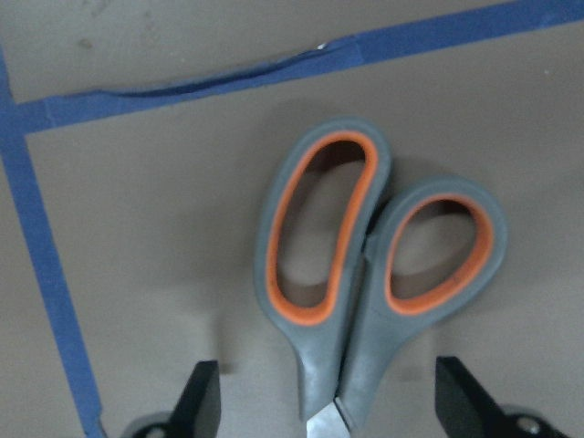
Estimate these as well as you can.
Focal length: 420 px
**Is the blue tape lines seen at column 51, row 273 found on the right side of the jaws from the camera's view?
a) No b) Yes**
a)

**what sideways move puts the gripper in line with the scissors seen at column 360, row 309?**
right: 1.1cm

